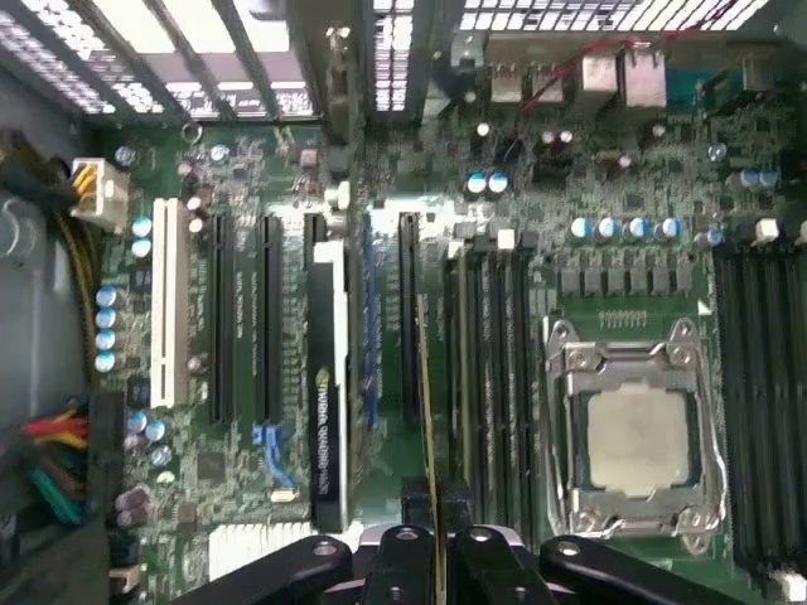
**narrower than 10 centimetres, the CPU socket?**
yep

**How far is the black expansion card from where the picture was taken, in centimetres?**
14.9 centimetres

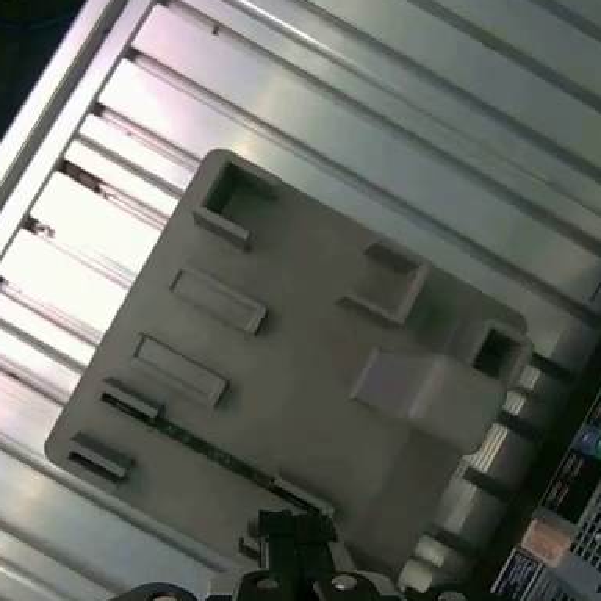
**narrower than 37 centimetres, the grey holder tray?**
yep

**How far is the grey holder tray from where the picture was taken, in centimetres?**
35.8 centimetres

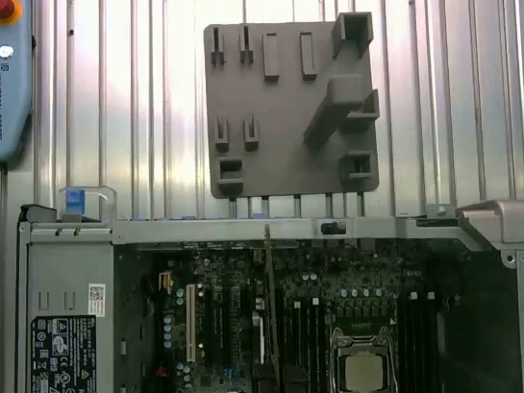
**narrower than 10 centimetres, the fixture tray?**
nope

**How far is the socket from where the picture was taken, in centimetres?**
43.6 centimetres

